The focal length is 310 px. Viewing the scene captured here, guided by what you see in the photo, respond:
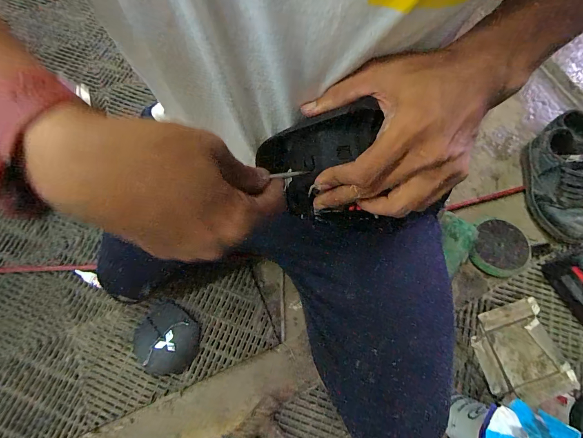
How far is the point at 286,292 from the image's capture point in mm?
706

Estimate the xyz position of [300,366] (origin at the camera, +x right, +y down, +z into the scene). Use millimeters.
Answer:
(18, 311, 651)

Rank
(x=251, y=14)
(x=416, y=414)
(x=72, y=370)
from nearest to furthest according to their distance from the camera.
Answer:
(x=251, y=14)
(x=416, y=414)
(x=72, y=370)

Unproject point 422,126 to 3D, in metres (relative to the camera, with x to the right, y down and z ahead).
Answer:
(0.087, -0.062, 0.206)

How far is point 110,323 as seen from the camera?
0.667 metres

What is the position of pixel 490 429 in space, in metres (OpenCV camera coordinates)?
(0.270, 0.285, 0.418)

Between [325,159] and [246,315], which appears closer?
[325,159]

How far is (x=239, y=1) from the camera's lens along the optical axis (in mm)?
196

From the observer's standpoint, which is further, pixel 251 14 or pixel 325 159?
pixel 325 159

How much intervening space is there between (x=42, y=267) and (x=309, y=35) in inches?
31.27

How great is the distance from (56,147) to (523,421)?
0.598 metres

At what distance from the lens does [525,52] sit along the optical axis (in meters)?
0.233

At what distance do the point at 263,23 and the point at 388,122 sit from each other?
0.107 meters

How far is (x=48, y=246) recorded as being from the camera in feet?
2.362

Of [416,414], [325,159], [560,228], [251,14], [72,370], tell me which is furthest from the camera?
[560,228]

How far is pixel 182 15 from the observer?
0.209 metres

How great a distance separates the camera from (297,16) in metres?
0.200

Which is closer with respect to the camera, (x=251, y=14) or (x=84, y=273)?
(x=251, y=14)

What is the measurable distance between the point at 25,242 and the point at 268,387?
65.4 centimetres

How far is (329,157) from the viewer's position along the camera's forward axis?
0.896 feet

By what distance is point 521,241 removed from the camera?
729 mm

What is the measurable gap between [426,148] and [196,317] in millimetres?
615

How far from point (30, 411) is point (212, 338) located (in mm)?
378
